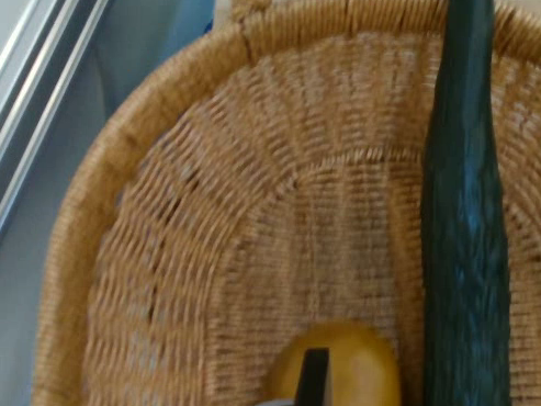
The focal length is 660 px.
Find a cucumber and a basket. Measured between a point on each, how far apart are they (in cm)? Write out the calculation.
Cucumber: at (464, 239), depth ≈ 26.6 cm
Basket: at (239, 210), depth ≈ 33.8 cm
Gap in the image plane ≈ 10.4 cm
Depth gap = 33.8 - 26.6 = 7.2 cm
Total distance = √(gap in the image plane² + depth gap²) = √(10.4² + 7.2²) = 12.6 cm
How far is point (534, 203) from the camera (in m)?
0.331
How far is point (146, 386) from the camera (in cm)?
29.7
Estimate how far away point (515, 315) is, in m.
0.315
